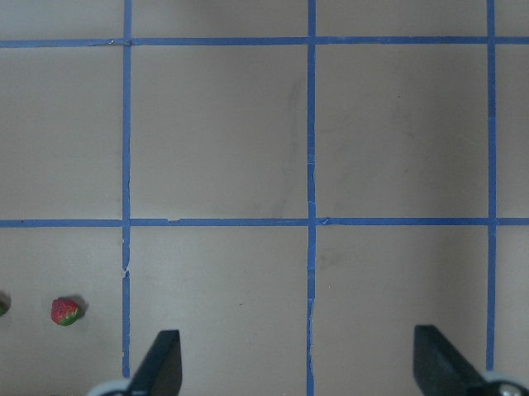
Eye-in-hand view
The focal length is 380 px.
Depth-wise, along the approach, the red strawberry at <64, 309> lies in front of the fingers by 12.3 inches.
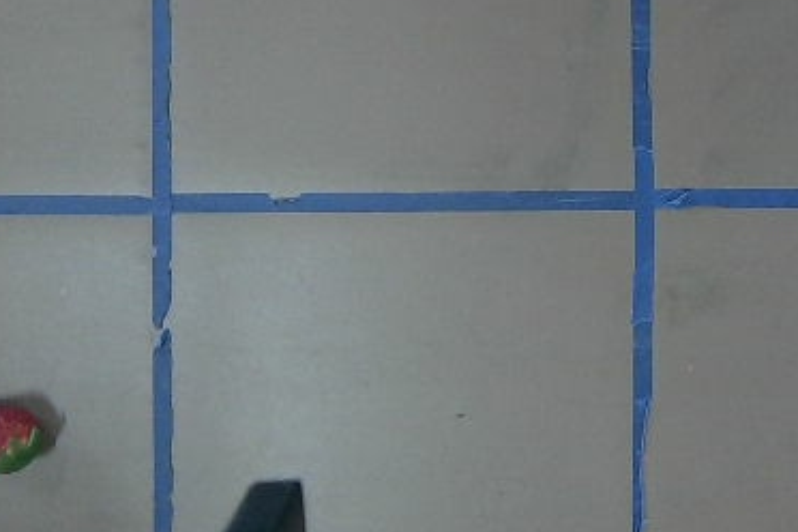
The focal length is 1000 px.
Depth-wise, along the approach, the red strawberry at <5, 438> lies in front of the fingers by 12.1 inches.
